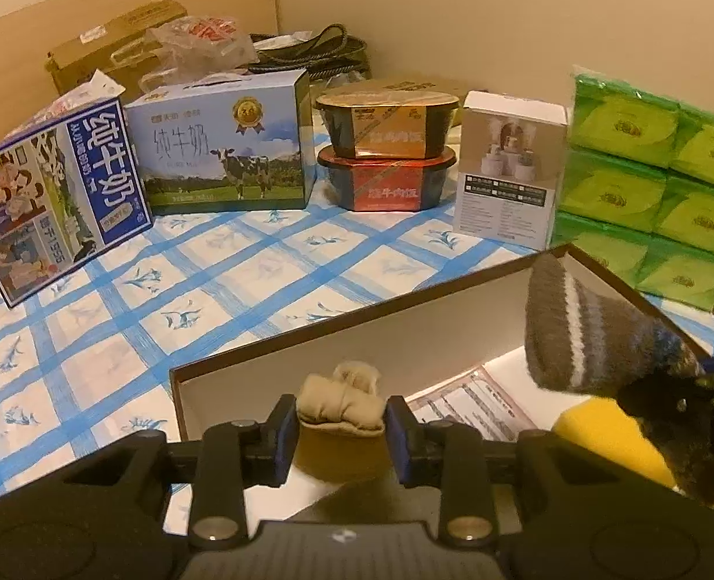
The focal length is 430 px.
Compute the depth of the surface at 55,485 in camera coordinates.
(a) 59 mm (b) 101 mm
(a) 59 mm
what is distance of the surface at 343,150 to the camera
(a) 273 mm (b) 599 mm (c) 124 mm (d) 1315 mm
(b) 599 mm
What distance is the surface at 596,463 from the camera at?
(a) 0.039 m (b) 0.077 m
(b) 0.077 m
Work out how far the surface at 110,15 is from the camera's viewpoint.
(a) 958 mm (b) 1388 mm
(a) 958 mm
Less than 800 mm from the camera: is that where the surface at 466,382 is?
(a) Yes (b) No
(a) Yes
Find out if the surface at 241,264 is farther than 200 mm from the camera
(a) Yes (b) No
(a) Yes
